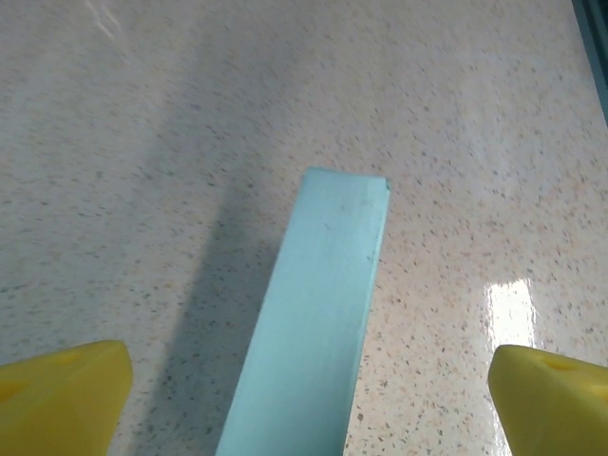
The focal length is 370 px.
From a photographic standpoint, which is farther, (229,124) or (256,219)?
(229,124)

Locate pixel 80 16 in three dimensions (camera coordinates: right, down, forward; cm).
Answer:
(-24.7, -23.3, 40.5)

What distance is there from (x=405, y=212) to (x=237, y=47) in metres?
0.243

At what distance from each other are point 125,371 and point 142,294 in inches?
7.03

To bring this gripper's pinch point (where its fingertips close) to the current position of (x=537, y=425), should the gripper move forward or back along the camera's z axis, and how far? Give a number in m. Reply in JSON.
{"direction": "back", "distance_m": 0.018}

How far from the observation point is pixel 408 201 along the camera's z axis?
0.933ft

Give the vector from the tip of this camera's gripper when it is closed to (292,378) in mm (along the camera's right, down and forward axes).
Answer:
(-5, 19, 38)

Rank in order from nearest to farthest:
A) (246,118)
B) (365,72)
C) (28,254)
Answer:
(28,254) → (246,118) → (365,72)

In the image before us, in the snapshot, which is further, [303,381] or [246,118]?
[246,118]

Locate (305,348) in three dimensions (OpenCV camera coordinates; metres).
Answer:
(0.001, 0.044, 0.136)

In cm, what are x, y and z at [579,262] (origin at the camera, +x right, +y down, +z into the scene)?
(19.3, 2.5, 25.7)

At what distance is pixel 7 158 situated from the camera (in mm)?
317

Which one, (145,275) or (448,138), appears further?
(448,138)

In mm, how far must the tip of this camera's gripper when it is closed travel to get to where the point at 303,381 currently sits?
43

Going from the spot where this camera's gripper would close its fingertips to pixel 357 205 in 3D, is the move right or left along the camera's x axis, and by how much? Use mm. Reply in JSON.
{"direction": "right", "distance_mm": 22}

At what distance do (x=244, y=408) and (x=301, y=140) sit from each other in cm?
23.4

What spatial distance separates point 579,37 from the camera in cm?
36.1

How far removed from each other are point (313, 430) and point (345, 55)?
1.110ft

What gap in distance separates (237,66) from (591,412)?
0.371 m

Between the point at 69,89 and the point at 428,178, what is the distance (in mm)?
343

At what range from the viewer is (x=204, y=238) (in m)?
0.276

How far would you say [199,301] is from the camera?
0.254 metres

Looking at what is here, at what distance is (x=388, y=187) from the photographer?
168mm

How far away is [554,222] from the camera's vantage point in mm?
272

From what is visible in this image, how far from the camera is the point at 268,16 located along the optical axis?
1.290 ft

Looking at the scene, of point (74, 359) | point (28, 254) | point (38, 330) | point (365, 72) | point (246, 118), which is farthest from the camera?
point (365, 72)

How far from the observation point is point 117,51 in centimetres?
37.6
